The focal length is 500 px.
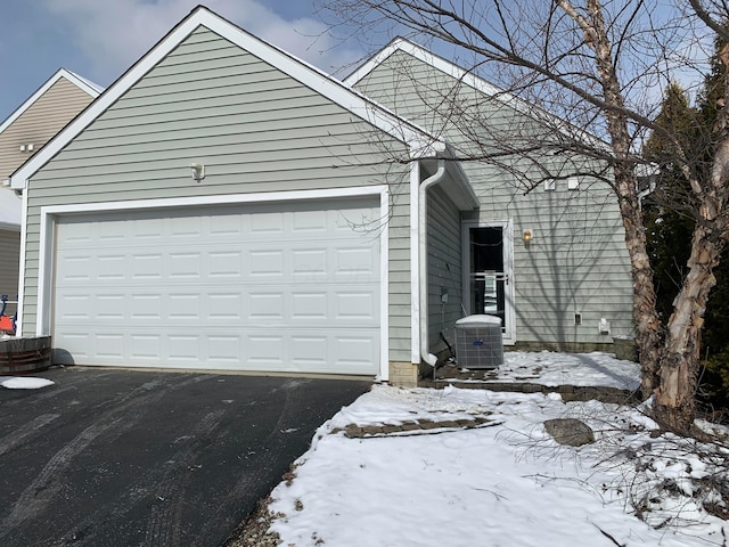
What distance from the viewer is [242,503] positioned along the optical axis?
314 cm

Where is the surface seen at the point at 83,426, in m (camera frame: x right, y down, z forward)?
(-2.55, 1.39, 4.54)

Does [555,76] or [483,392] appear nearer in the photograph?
[555,76]

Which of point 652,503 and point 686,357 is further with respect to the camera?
point 686,357

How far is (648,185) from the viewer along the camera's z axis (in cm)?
441

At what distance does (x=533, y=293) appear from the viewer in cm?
920

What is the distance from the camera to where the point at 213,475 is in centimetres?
353

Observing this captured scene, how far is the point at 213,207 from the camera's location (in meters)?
6.96

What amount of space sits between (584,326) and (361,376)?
4.82 m

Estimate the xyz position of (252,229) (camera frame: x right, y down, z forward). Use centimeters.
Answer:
(-153, -60, 679)

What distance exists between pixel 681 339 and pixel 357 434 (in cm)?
270

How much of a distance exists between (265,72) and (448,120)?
3.12 meters

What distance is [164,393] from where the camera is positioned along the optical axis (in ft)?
18.5

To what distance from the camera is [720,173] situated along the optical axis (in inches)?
149

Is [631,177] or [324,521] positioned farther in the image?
[631,177]

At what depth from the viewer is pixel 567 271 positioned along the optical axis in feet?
29.8

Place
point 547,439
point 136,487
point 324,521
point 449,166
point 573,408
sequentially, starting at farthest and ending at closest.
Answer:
point 449,166 > point 573,408 > point 547,439 > point 136,487 > point 324,521

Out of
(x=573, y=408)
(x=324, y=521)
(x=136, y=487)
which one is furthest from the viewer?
(x=573, y=408)

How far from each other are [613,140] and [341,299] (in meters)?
3.55

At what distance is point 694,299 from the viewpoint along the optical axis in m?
3.93

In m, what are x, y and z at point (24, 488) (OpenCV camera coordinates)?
(-2.29, 1.44, 3.35)

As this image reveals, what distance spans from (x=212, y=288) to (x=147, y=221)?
4.81 ft

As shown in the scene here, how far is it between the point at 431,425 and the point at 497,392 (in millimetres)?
1543
